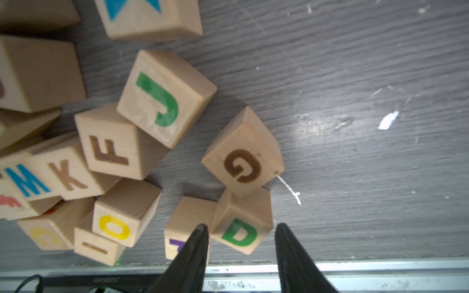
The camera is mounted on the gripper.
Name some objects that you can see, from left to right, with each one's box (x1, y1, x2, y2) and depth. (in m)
1. wooden letter block: [18, 197, 95, 250], 0.111 m
2. wooden letter block: [26, 136, 121, 200], 0.086 m
3. wooden letter block: [74, 212, 126, 266], 0.114 m
4. wooden letter block: [75, 103, 169, 180], 0.078 m
5. wooden letter block: [92, 178, 162, 247], 0.099 m
6. wooden letter block: [95, 0, 202, 42], 0.057 m
7. wooden letter block: [117, 50, 217, 149], 0.066 m
8. wooden letter block: [164, 196, 217, 260], 0.112 m
9. wooden letter block: [202, 107, 285, 197], 0.074 m
10. wooden letter block: [210, 188, 273, 255], 0.091 m

